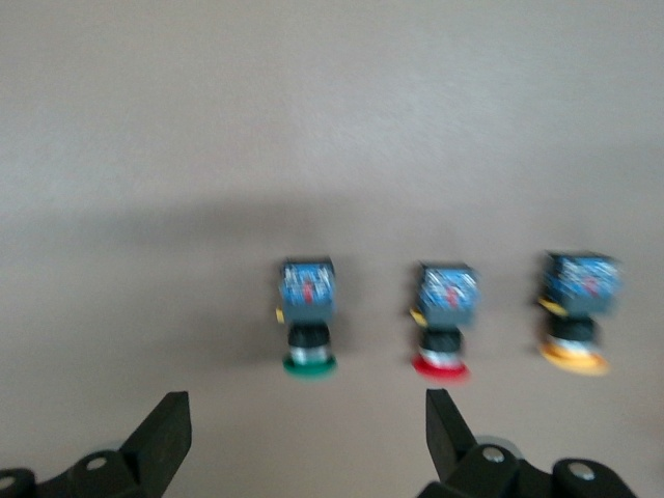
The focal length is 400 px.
**Question:** Compute the depth of the green-capped button located at <308, 312> in camera coordinates. Use mm. Just the number.
**Answer:** 256

**Question:** Compute the depth of the red-capped button located at <443, 312> in camera coordinates. Use mm. Just the number.
**Answer:** 259

**Question:** Compute the depth of point <128, 256> in camera coordinates. Use mm. Just the number.
**Answer:** 279

